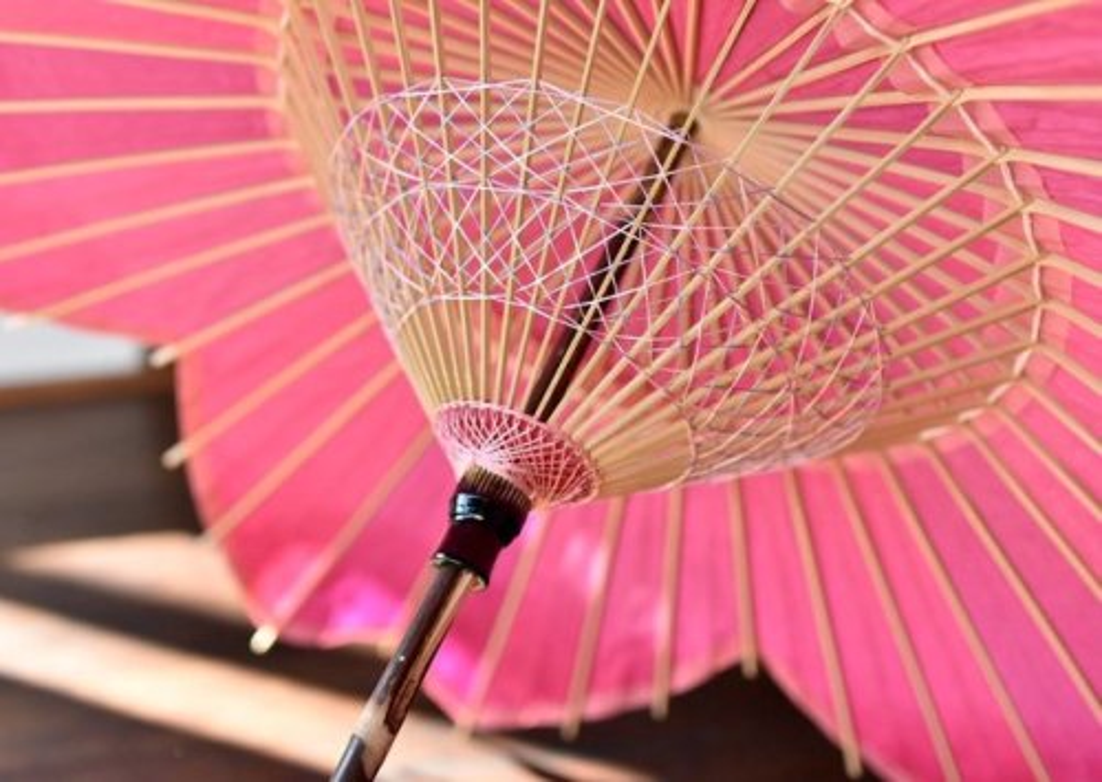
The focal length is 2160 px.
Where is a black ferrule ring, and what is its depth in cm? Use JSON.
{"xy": [488, 514], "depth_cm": 111.7}
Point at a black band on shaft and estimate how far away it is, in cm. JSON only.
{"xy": [481, 525], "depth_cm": 111.5}
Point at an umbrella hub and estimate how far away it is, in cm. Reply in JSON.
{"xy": [516, 450], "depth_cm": 111.8}
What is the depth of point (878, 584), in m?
1.29
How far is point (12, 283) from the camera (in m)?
1.31
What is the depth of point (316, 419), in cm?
139.7
